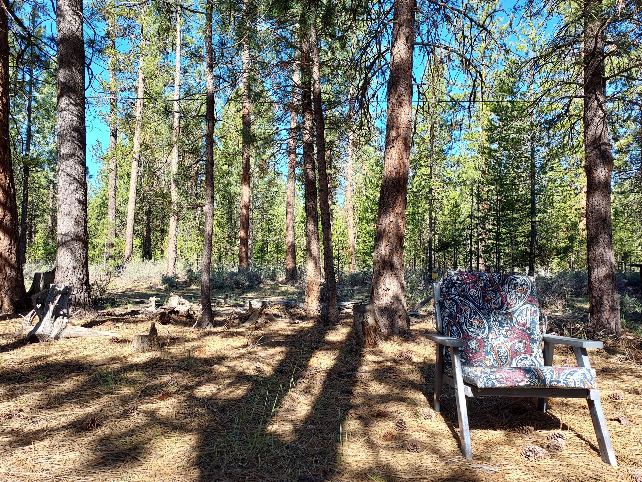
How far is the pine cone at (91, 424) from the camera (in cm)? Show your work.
Edge pixels: (82, 424), (100, 424)
Physical size ≈ 10.3 cm
Apparent size = 100 − 82 = 18 px
Focal length ≈ 440 px
Depth = focal length × physical size ÷ apparent size = 440 × 10.3 ÷ 18 = 251.8 cm
